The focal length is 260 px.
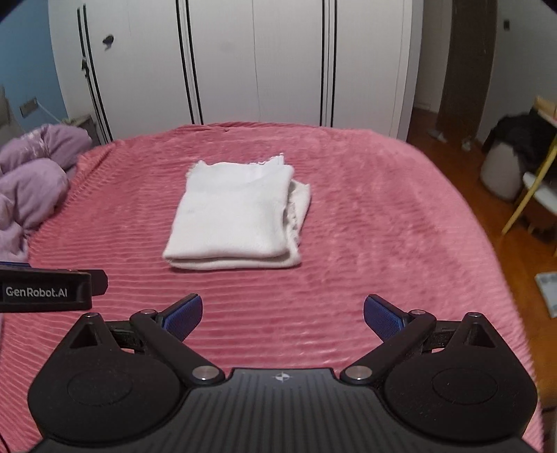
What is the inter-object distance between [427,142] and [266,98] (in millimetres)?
1437

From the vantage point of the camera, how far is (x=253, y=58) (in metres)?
1.169

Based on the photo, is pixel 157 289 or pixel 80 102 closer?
pixel 157 289

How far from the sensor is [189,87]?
1302 mm

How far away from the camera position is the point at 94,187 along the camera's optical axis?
0.572 m

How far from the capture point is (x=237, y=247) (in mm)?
350

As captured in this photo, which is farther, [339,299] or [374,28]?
[374,28]

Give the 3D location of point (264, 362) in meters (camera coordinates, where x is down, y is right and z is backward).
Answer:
(0.141, -0.019, -0.264)

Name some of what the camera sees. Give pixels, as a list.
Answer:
- white bin (501, 171)

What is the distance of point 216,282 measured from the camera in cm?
35.0

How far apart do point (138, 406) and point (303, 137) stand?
70.8 cm

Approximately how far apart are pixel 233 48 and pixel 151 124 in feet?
2.470

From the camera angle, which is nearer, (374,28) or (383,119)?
(374,28)

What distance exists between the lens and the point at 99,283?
147 mm

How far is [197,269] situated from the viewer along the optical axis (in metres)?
0.359

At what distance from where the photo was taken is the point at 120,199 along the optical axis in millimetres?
520

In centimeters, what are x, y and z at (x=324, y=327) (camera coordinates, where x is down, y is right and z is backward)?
(10.8, 5.1, -29.1)

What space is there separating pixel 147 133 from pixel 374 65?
1.498 m
